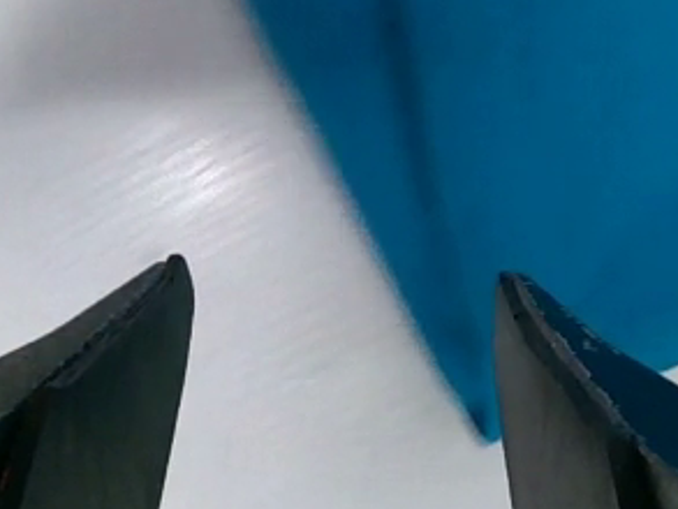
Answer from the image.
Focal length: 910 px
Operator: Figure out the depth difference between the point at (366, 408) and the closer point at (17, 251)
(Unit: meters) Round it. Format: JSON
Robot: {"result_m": 0.04}
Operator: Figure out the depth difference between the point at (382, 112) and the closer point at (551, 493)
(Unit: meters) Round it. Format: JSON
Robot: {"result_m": 0.12}
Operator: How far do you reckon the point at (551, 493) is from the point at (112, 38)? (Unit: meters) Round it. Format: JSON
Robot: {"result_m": 0.15}
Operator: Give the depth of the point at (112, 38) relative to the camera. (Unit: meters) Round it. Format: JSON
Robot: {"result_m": 0.20}
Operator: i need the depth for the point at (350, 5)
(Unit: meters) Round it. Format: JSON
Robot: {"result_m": 0.21}
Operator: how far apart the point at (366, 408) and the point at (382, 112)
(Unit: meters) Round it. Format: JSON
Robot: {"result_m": 0.09}
